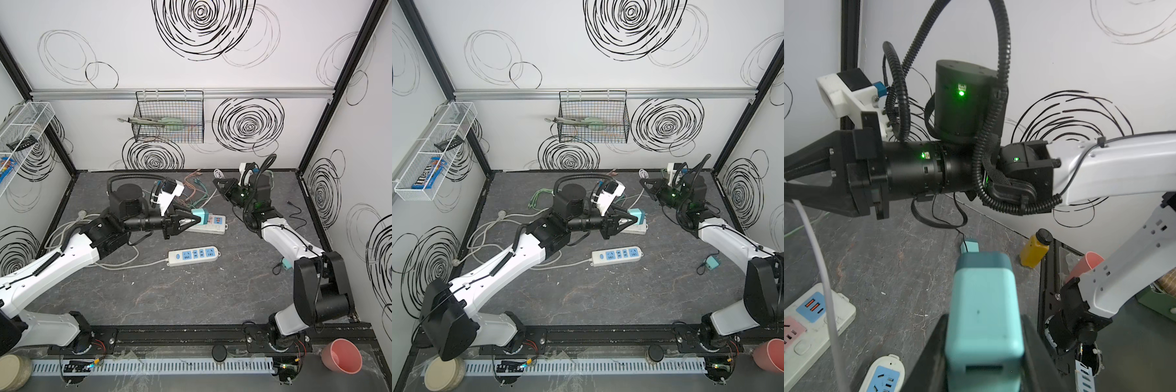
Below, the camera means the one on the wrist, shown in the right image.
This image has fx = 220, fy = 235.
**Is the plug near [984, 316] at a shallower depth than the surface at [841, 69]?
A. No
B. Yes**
B

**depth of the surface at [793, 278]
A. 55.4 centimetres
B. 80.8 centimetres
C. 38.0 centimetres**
C

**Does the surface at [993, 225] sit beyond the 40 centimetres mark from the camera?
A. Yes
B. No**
A

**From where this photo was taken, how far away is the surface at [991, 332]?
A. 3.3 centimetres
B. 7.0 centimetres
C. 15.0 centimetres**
B

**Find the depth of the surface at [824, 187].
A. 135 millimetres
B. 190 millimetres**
B

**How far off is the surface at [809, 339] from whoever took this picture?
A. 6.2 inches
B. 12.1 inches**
B

